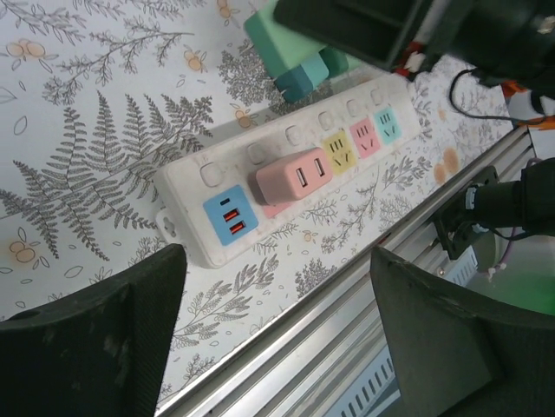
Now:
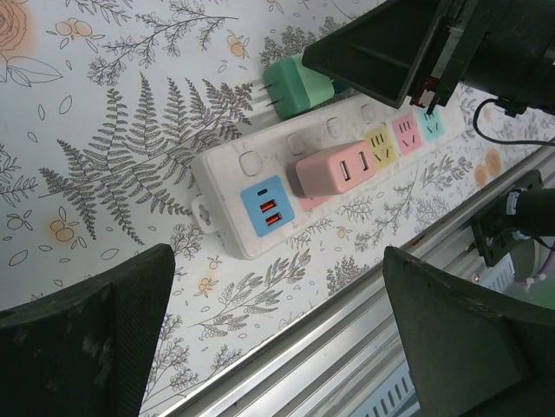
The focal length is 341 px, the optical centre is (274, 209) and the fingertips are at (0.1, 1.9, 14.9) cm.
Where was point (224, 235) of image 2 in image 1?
[189, 246]
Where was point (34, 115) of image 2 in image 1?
out of view
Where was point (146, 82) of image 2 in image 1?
[103, 99]
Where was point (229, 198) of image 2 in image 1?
[192, 209]
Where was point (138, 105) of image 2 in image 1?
[96, 123]
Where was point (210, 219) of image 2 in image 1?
[175, 231]
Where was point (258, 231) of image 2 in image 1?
[223, 240]
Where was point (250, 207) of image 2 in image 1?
[213, 217]
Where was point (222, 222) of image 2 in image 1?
[186, 233]
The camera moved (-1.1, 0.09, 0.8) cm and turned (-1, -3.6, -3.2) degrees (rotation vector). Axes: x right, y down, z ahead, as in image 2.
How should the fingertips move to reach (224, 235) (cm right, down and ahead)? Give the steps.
Same point in image 1: (189, 246)
Lens distortion: small
With the camera's turn undone = (189, 246) rotated by (1, 3.6, 3.2) degrees = (210, 235)
Shift in x = 210 - 224 = -14 px
Pixels from centre = 210 - 274 = -64 px
Depth = (focal length · move right - pixels from centre · move ahead) / shift = (341 · (-1.1) - (-64) · 0.8) / (-14) = (-375.1 - (-51.2)) / (-14) = -323.9 / (-14) = 23.1 cm
Right of the camera = (x - centre x) · depth / focal length = (224 - 274) · 23.1 / 341 = -3.4 cm
Down from the camera = (y - centre y) · depth / focal length = (235 - 209) · 23.1 / 341 = 1.8 cm
From the fingertips = (right, down, depth) - fingertips = (-3.4, 1.8, 23.1) - (0.1, 1.9, 14.9) = (-3.5, -0.1, 8.2) cm
If I closed now, would that point be between the fingertips? no
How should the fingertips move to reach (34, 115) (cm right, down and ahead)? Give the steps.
Same point in image 1: out of view, so can't triangulate
Estimated depth ≈ 19.2 cm
Right of the camera ≈ -13.7 cm
Down from the camera ≈ -5.4 cm
From the fingertips = (right, down, depth) - fingertips = (-13.7, -5.4, 19.2) - (0.1, 1.9, 14.9) = (-13.8, -7.3, 4.3) cm
If I closed now, would that point be between the fingertips? no
